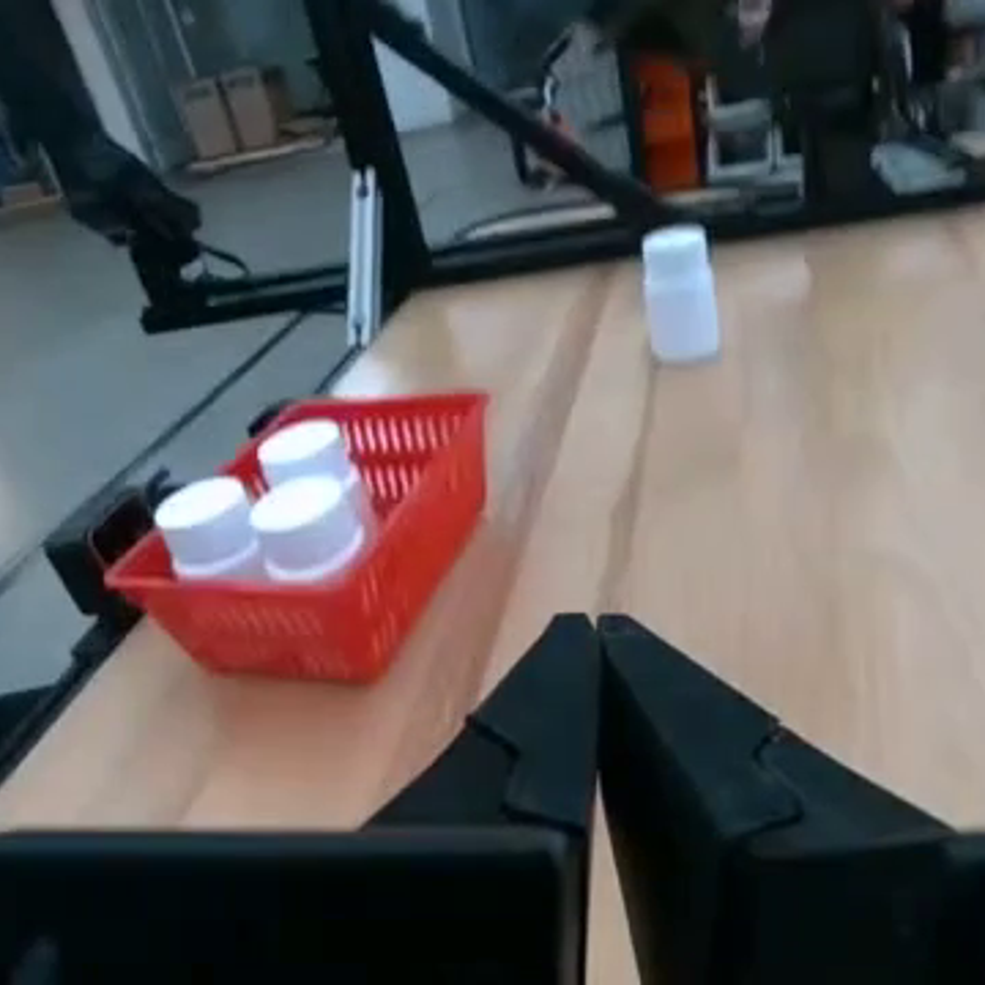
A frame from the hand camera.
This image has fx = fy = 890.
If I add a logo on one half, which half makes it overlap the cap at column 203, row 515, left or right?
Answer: left
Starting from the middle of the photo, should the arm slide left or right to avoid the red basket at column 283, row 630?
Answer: right
